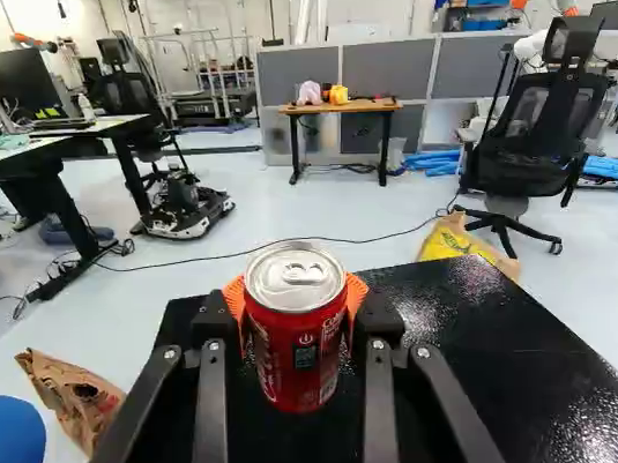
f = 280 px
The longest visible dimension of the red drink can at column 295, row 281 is 11.5cm.
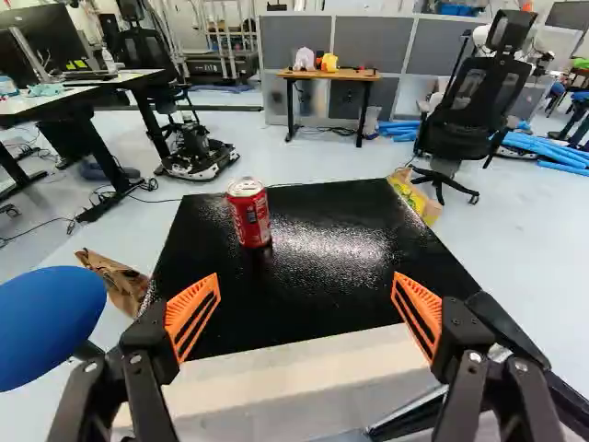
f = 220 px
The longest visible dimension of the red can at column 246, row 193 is 11.0cm.
